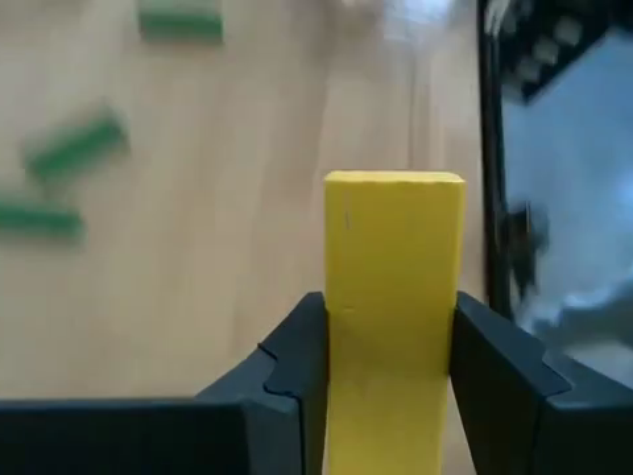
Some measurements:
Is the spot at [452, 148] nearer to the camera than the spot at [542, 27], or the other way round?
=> the spot at [452, 148]
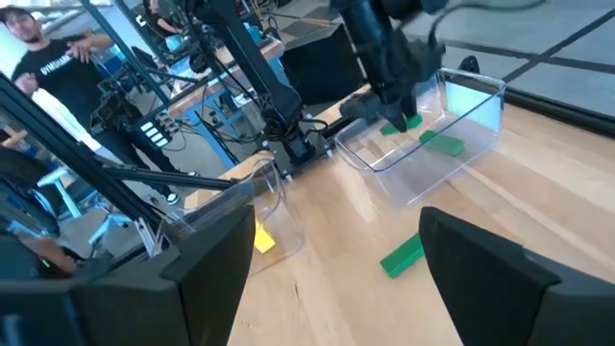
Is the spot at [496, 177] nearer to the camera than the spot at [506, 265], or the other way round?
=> the spot at [506, 265]
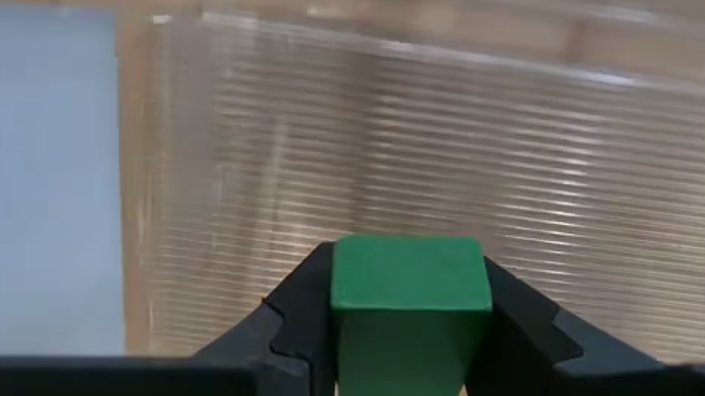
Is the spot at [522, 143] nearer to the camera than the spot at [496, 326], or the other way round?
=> the spot at [496, 326]
